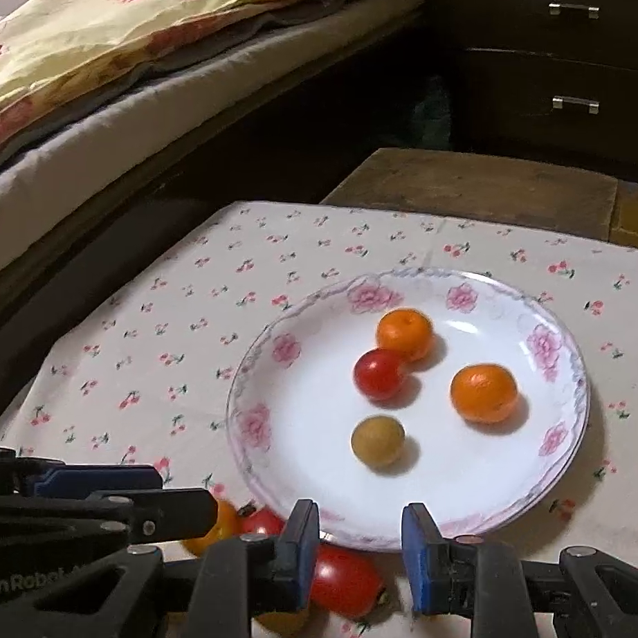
If you edit the photo so the dark drawer chest and the brown longan trade places, would the brown longan then be on the right or left of the dark drawer chest?
Answer: right
If the picture loses rows of pixels from its bottom, does the dark drawer chest outlast the red tomato seen at 380,374?
Answer: yes
If this photo were rotated 180 degrees, would the dark drawer chest end up left of centre?
Answer: yes
If the picture were flipped upside down, would the brown longan be above the dark drawer chest?
Answer: yes
